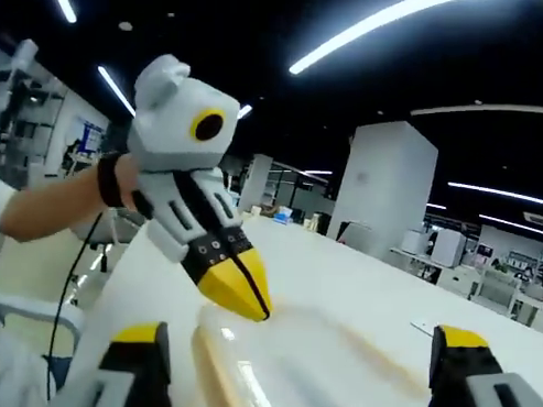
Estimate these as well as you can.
* **Euclidean distance the spot at pixel (138, 107) to the spot at pixel (354, 165) (centimetres):** 357
* **depth order the spot at pixel (392, 274) vs the spot at pixel (138, 107) - farther:** spot at pixel (392, 274)
* **the spot at pixel (111, 242) camera distance (centimetres):** 107
